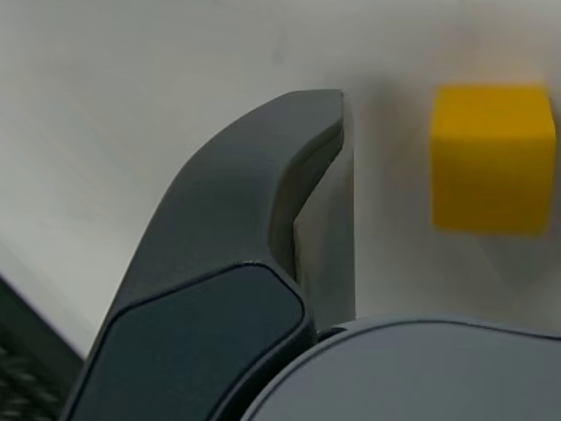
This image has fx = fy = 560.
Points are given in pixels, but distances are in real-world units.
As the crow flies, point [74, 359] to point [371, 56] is 290 millimetres.
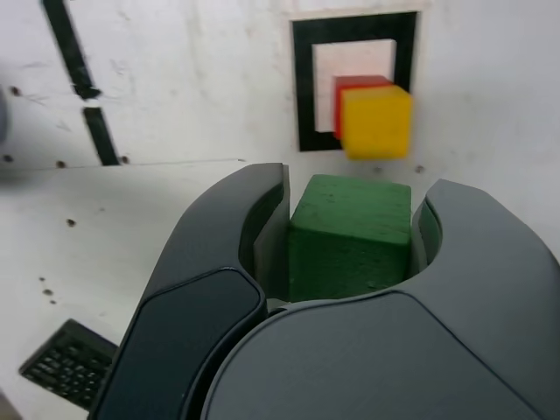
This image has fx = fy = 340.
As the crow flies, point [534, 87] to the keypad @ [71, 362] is 587 millimetres.
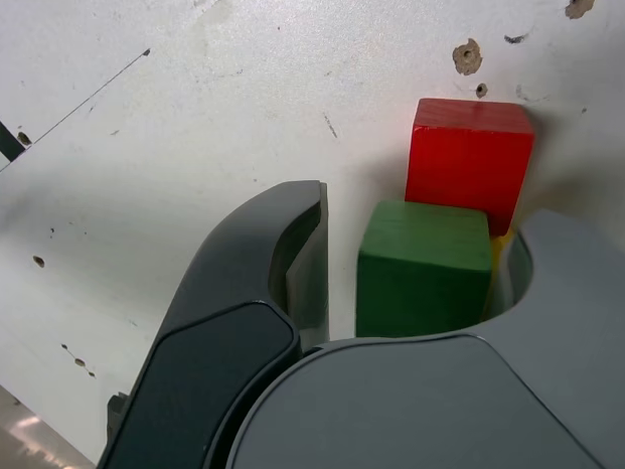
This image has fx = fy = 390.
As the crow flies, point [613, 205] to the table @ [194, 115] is 197 millimetres.
